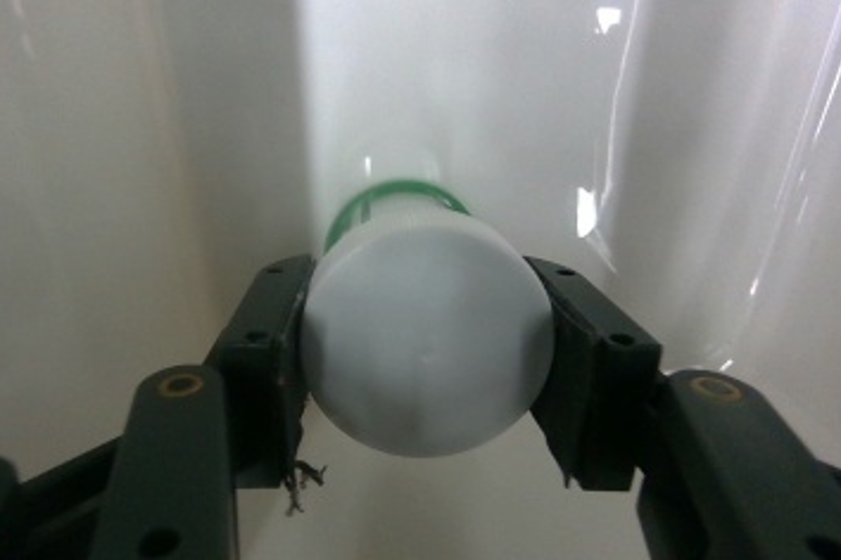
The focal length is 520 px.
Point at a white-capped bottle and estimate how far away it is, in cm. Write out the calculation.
Position in the image: (428, 347)
Edges: (311, 285), (550, 364)
Apparent size = √((550 − 311)² + (364 − 285)²) = 252 px
Real size ≈ 4.1 cm
Depth = focal length × real size / apparent size = 520 × 4.1 / 252 = 8.5 cm
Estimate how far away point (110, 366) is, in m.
0.157
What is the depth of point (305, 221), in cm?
12.1
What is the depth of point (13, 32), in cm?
11.5
